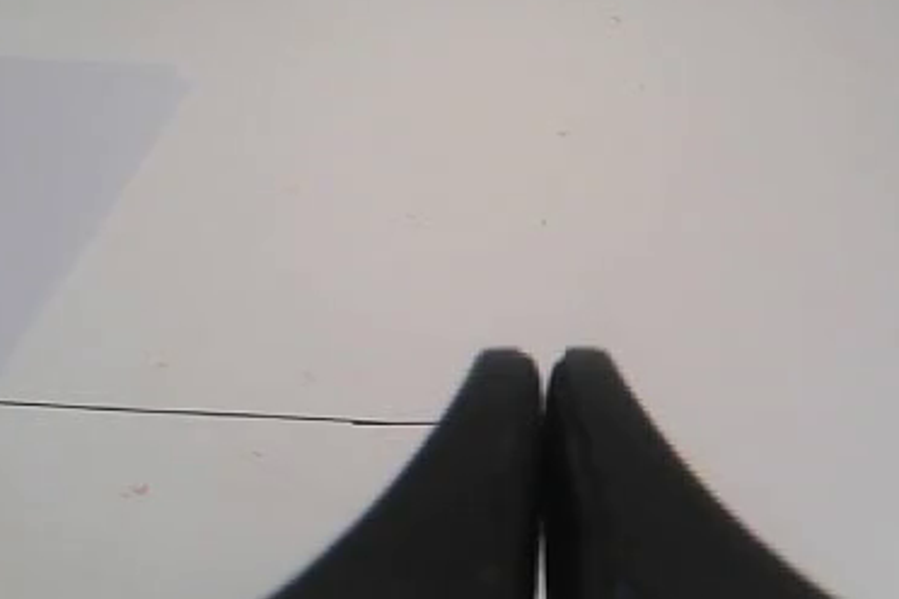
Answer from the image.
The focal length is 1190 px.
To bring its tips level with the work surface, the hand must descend 16.6 cm.
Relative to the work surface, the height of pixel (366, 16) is 0.0 cm.
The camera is 26.1 cm above the work surface.
